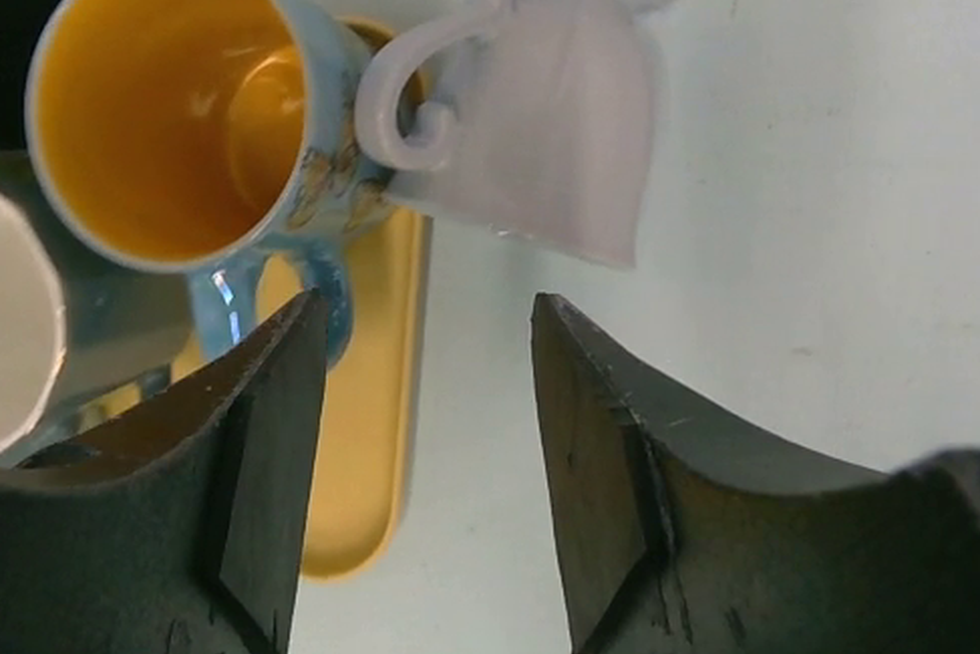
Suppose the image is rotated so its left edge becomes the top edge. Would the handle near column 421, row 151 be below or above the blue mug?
Below.
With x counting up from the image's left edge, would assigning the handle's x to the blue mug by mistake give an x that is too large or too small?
Too large.
